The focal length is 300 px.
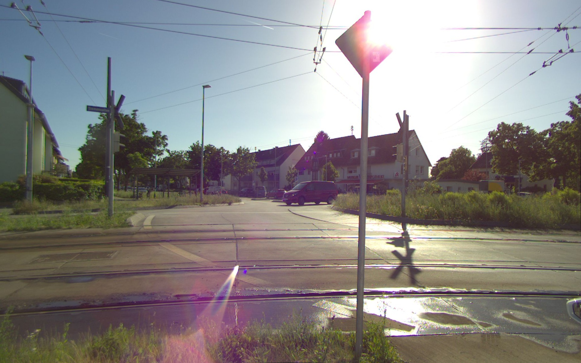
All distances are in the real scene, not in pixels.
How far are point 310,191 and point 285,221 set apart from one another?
13.6 m

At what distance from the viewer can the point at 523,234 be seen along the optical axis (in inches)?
357

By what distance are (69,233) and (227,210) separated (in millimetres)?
7353

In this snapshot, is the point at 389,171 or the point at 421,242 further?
the point at 389,171

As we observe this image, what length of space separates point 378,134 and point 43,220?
49.8m

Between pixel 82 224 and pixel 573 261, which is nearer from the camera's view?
pixel 573 261

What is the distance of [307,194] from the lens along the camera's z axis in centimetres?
2461

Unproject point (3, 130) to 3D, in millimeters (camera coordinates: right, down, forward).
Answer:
(-20946, -3693, 21597)

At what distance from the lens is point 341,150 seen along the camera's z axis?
56.4 m

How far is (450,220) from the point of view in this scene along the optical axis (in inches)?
456

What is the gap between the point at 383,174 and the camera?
46863 millimetres

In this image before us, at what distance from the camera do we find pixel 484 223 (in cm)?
1149

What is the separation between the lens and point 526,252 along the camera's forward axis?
22.2 feet

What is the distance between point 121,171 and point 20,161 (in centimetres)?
2244

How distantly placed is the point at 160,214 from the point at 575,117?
43669 millimetres

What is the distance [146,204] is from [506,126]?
4647 centimetres

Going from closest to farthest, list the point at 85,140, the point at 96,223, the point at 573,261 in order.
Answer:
the point at 573,261
the point at 96,223
the point at 85,140

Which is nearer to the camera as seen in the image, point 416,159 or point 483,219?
point 483,219

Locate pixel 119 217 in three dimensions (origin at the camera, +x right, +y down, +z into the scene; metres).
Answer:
(-6.15, 1.14, 10.56)

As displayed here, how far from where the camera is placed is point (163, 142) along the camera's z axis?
147ft

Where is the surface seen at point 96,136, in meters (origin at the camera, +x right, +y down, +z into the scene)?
(-27.36, -6.30, 41.64)

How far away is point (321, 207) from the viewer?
16.8 meters

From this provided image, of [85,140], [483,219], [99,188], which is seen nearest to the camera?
[483,219]
